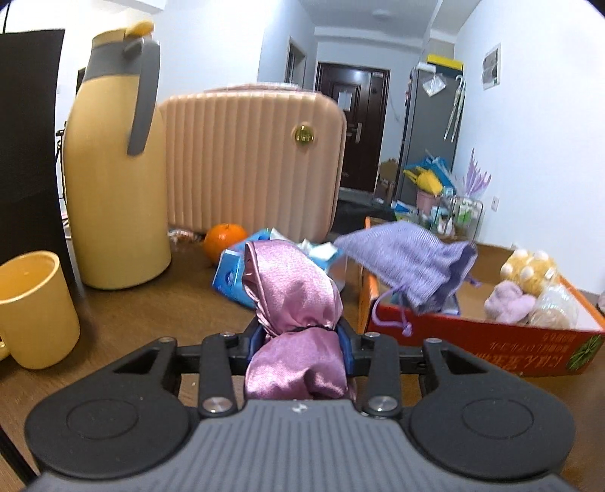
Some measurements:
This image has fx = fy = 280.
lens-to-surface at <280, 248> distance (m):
0.14
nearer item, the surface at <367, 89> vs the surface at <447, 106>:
surface at <447, 106>
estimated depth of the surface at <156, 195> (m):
0.30
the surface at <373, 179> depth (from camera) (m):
4.50
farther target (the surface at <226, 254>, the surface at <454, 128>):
surface at <454, 128>
